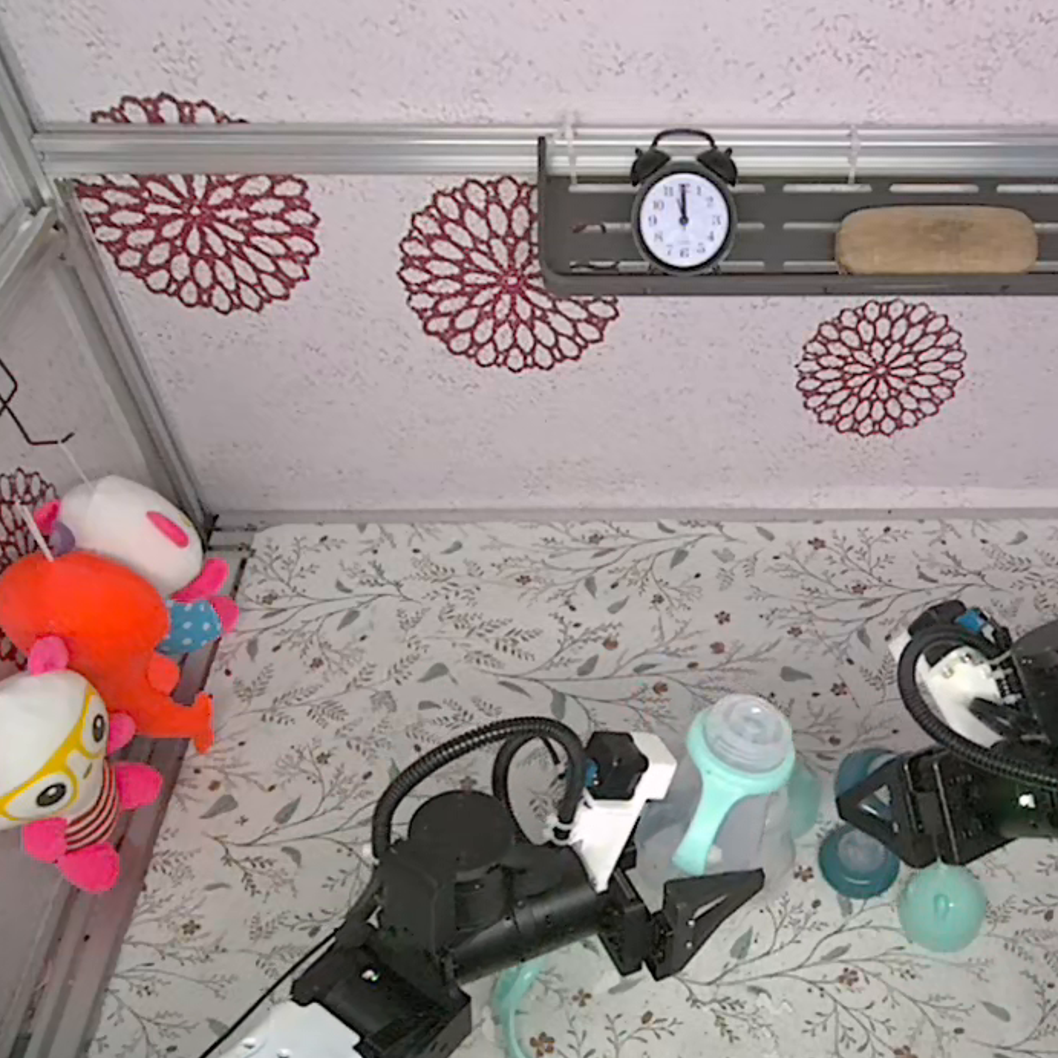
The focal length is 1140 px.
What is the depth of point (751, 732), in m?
0.68
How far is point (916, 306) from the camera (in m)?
1.10
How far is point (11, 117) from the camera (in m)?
0.90
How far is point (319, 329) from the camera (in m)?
1.10
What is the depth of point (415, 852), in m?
0.60
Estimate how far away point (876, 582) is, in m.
1.19
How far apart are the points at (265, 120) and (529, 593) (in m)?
0.48
